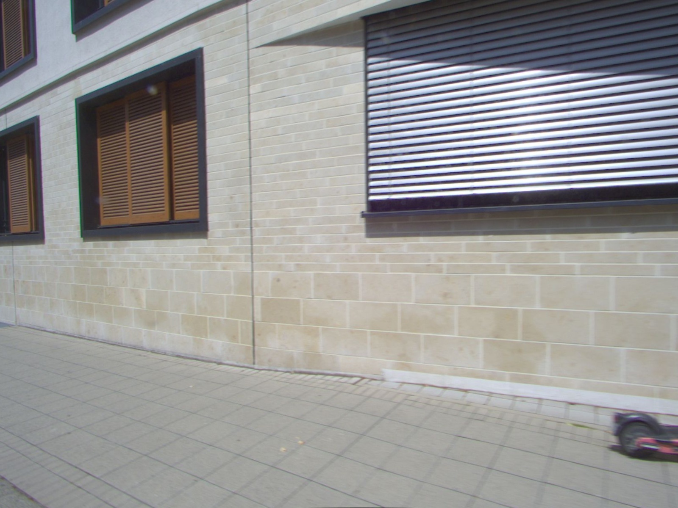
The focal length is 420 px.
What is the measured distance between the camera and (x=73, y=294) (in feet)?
22.9

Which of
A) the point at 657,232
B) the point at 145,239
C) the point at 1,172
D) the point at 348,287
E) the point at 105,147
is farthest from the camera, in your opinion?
the point at 1,172

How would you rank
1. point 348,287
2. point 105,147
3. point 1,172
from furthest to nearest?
point 1,172
point 105,147
point 348,287

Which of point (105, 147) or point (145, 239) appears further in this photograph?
point (105, 147)

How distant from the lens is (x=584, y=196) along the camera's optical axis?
329 centimetres

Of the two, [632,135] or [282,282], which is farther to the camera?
[282,282]

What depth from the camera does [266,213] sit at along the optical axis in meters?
4.54

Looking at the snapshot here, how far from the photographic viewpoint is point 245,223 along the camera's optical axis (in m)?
4.68

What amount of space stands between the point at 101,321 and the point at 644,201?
6.97 m

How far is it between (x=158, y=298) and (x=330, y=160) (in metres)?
3.08

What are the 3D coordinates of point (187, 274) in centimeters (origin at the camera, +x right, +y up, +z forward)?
(-187, -25, 526)

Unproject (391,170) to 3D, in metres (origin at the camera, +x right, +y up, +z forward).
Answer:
(0.50, 0.76, 3.92)

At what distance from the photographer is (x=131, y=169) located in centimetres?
621

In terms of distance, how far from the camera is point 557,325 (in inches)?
129

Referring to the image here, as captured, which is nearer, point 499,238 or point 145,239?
point 499,238

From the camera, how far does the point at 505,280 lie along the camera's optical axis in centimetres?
347

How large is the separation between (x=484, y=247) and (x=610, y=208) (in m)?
0.98

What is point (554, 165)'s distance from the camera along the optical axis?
3.31 m

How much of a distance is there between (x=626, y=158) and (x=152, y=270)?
5423 mm

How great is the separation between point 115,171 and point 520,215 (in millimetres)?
5957

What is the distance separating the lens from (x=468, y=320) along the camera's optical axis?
3.57 meters

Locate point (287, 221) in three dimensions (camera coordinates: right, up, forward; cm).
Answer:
(-54, 33, 442)

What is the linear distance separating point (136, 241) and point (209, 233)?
152cm
